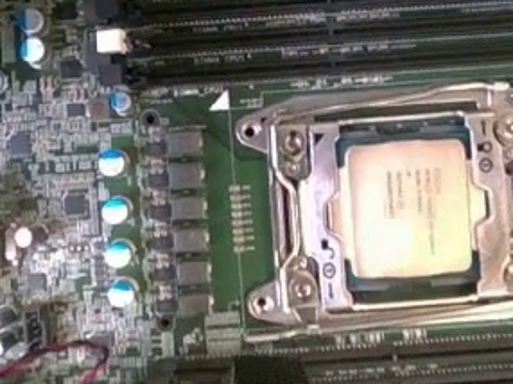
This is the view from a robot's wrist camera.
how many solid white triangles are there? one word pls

One

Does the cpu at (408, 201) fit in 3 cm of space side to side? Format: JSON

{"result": false}

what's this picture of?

A close-up of a green computer motherboard with a CPU sitting in a metal socket frame.

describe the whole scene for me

It's a top-down view of a green motherboard with a CPU held in a silver metal socket frame on the right. Long dark memory slots run along the top, and a column of round capacitors with blue and white tops sits left of the socket next to a row of grey square components. The left side is packed with small electronic parts, and a reddish wire loops through the bottom-left corner.

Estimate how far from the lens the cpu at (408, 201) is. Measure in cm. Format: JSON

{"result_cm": 21.9}

